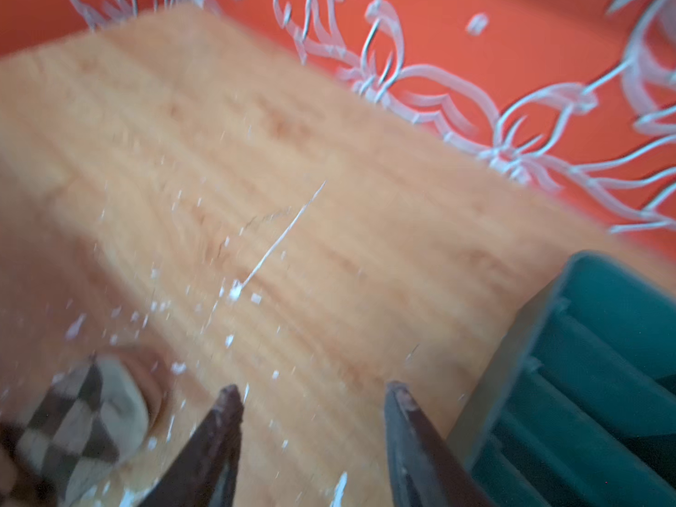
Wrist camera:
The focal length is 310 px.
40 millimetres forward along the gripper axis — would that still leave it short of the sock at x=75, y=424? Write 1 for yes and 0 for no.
1
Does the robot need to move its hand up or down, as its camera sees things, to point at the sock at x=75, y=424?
Down.
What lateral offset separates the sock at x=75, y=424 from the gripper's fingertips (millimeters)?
170 millimetres to the left.
